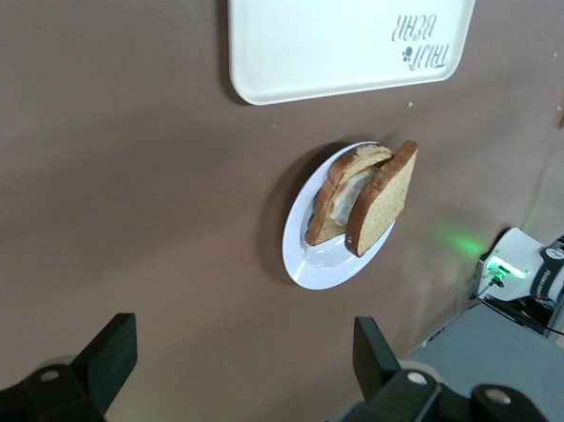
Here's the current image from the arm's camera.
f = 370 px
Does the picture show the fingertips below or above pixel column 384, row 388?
above
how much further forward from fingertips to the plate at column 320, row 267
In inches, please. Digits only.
14.0
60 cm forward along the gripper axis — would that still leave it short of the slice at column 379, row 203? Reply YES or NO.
NO
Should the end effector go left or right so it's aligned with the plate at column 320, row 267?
right
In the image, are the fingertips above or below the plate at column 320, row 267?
below
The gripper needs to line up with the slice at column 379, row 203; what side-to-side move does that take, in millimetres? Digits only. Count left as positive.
-138
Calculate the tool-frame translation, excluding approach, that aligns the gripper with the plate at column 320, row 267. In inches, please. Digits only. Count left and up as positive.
-3.2, -2.7
